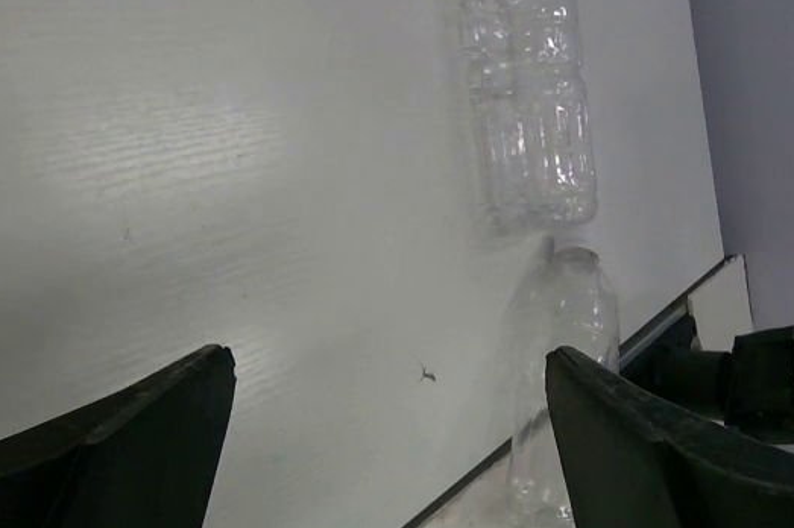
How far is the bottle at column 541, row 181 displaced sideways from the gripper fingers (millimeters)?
85 millimeters to the right
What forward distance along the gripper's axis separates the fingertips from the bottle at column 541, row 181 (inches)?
7.7 inches
